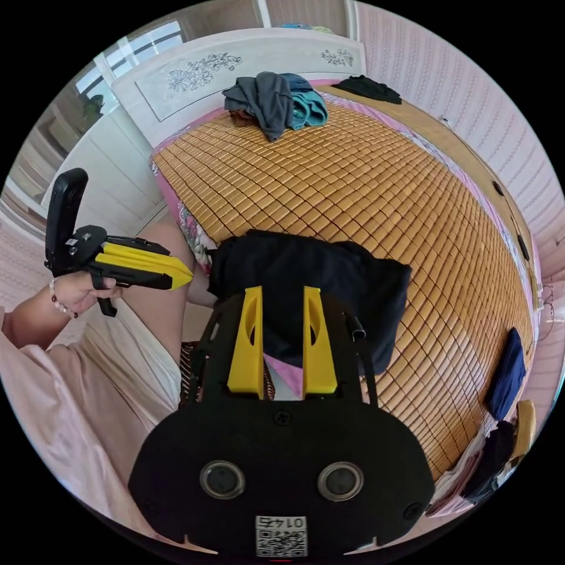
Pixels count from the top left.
As the crow flies, the spot at column 399, row 332 to the black long sleeve at column 318, row 276 is 182mm.
As the crow flies, the spot at column 158, row 335 to the bamboo mat at column 365, row 176 is 564mm.
As the crow flies, the spot at column 200, row 229 to the spot at column 342, row 218 is 300mm.
